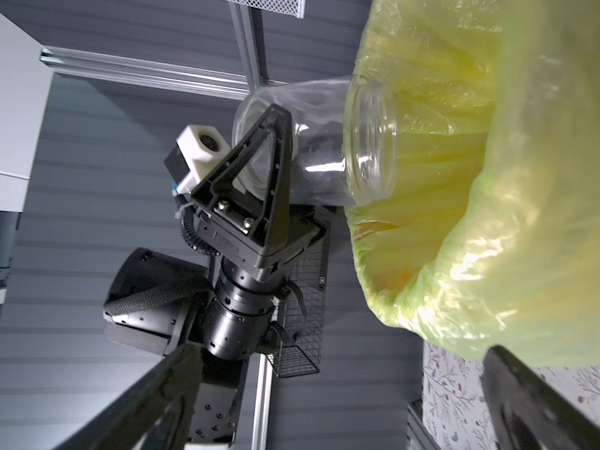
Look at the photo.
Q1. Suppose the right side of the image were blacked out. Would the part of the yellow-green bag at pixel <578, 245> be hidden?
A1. yes

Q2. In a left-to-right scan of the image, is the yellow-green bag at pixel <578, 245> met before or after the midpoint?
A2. after

